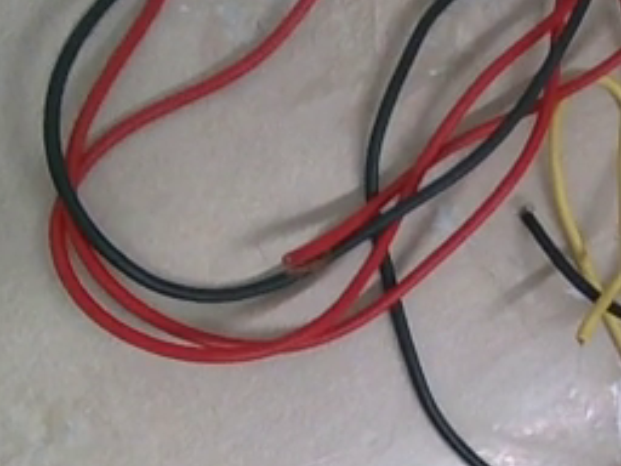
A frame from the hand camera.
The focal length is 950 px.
Question: Distance of the point at (x=386, y=192) from the lens?
A. 10.8 centimeters
B. 22.4 centimeters
Answer: B. 22.4 centimeters

Question: Please tell me the depth of the point at (x=597, y=1) as seen from the camera.
A. 52.9 centimeters
B. 36.2 centimeters
C. 77.3 centimeters
D. 24.8 centimeters
Answer: D. 24.8 centimeters

Question: Is distance camera to the point at (x=479, y=353) smaller than 15 centimeters?
A. No
B. Yes
Answer: A. No

Question: Please report the distance between the lens and the point at (x=508, y=132).
A. 13.1 centimeters
B. 7.7 centimeters
C. 37.8 centimeters
D. 22.3 centimeters
Answer: D. 22.3 centimeters

Question: Range to the point at (x=452, y=209)?
A. 11.7 centimeters
B. 5.9 centimeters
C. 2.9 centimeters
D. 23.3 centimeters
Answer: D. 23.3 centimeters

